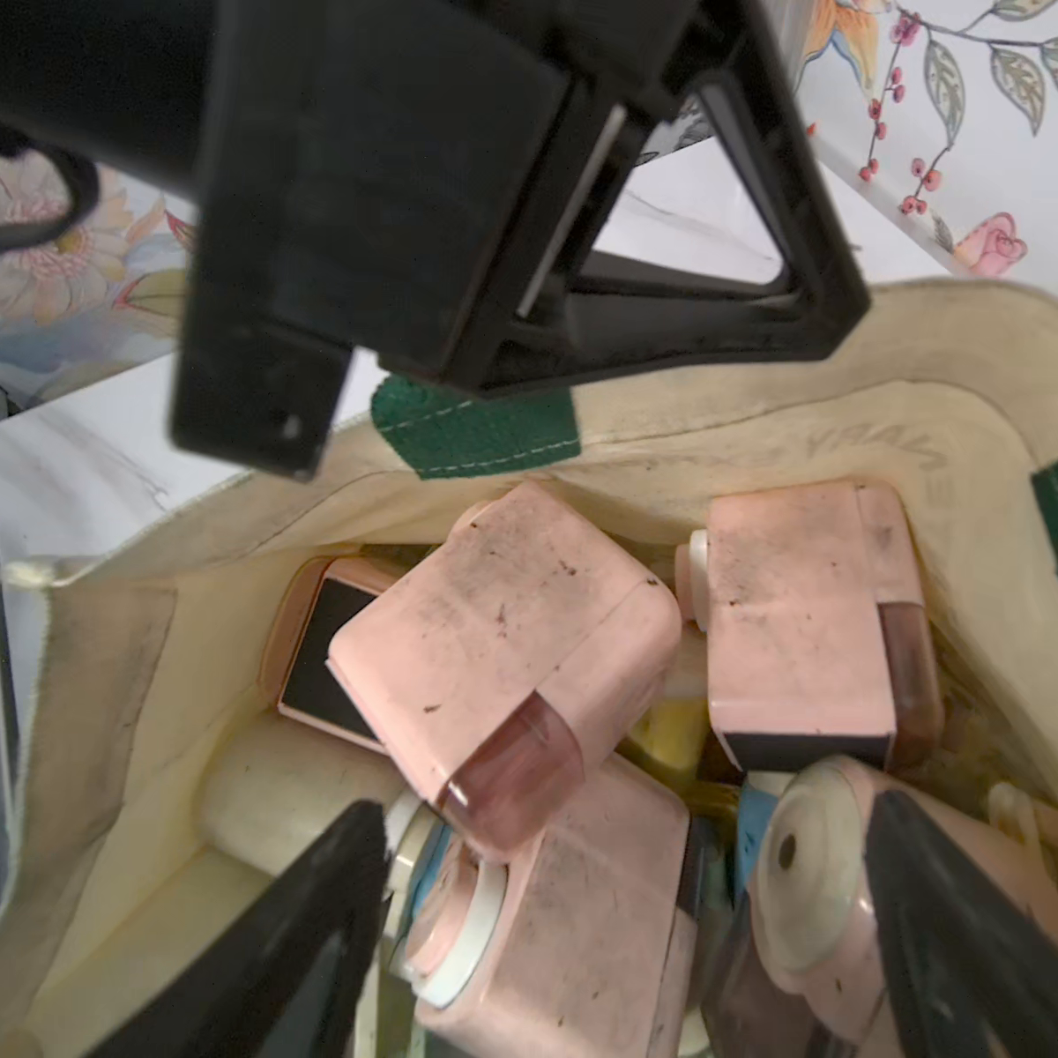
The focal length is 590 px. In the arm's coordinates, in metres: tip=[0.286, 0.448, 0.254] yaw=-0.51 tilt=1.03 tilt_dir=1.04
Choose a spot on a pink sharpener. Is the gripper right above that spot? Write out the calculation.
Pink sharpener: at (594, 914)
Spot straight below the gripper: (612, 872)
Error right in the image ≈ -0.005 m
Error up in the image ≈ -0.010 m
Image right, in the arm's axes = (cos(yaw), sin(yaw)) = (cos(-0.51), sin(-0.51)) = (0.873, -0.488)
Image up, in the arm's axes = (-sin(yaw), cos(yaw)) = (0.488, 0.873)
Move = error right * image right + error up * image up = -0.005 * (0.873, -0.488) + (-0.010) * (0.488, 0.873) = (-0.009, -0.006) m
New position = tip + move = (0.286, 0.448) + (-0.009, -0.006) = (0.277, 0.442) m
Distance to move = sqrt((-0.009)^2 + (-0.006)^2) = 0.011 m
Lined up (within 0.02 m)? 0.011 < 0.02, so yes
